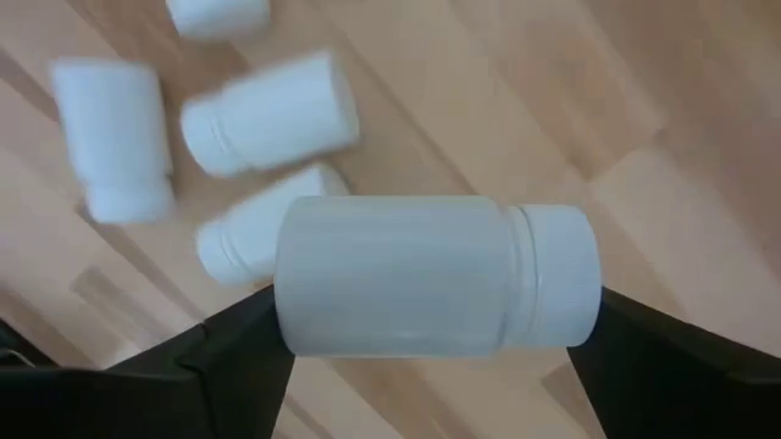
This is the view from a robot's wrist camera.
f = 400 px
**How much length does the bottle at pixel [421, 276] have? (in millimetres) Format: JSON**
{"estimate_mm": 68}

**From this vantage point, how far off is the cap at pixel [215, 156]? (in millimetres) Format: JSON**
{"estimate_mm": 172}

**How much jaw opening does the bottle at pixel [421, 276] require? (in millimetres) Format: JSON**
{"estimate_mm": 36}

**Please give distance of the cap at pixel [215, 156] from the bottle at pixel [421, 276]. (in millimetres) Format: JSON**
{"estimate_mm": 128}

